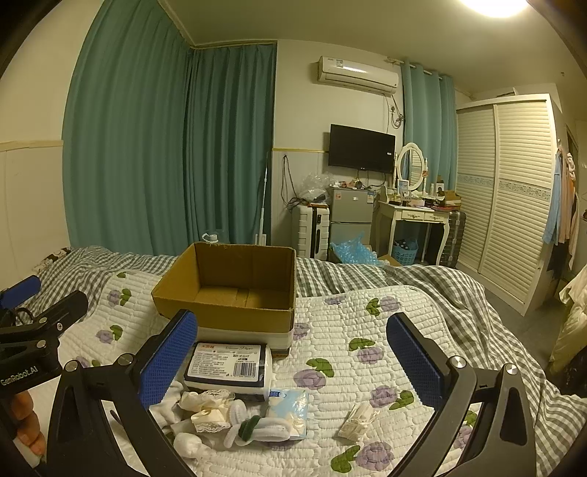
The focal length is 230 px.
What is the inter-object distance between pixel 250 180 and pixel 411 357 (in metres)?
2.25

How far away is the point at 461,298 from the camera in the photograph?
0.37 m

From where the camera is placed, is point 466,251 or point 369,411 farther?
point 466,251

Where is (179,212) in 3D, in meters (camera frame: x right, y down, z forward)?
(-1.094, -0.326, 1.970)

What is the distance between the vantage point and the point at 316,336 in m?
0.38

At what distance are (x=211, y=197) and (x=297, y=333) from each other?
6.746 ft

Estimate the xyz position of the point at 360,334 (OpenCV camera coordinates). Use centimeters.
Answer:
(12.3, 15.9, 37.6)

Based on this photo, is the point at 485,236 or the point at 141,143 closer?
the point at 141,143

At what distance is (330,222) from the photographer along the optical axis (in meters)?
1.91

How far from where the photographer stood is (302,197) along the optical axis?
6.341ft

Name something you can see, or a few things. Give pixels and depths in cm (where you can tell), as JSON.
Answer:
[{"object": "small cream packet", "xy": [358, 420], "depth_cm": 20.9}, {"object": "dressing table", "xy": [415, 217], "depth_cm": 189.3}, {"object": "wrapped tissue pack", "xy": [229, 363], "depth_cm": 26.7}, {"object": "small fridge", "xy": [349, 217], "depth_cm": 189.8}, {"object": "wardrobe", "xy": [503, 191]}, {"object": "pale blue packet", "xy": [290, 407], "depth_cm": 23.2}]

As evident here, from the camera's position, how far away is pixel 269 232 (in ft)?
7.51

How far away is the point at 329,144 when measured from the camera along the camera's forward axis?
2001mm

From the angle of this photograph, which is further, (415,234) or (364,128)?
(415,234)

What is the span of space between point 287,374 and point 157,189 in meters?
1.73

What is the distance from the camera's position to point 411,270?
512mm

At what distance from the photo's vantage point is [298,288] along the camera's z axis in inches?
20.24

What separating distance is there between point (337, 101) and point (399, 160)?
0.88m
